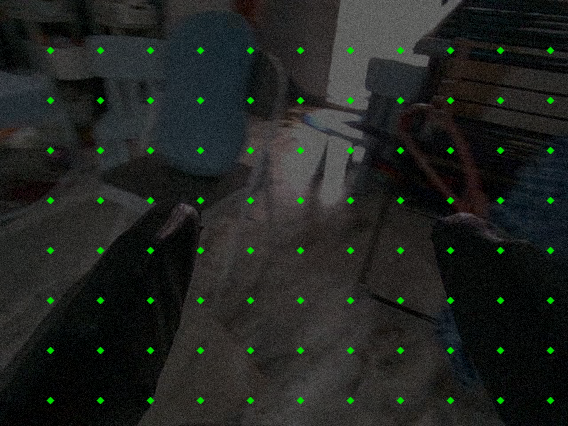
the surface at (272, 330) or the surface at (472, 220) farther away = surface at (272, 330)
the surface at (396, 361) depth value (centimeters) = 96.9
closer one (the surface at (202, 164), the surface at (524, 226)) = surface at (524, 226)
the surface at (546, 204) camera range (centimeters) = 50.6
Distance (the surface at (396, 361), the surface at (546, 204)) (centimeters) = 62.9
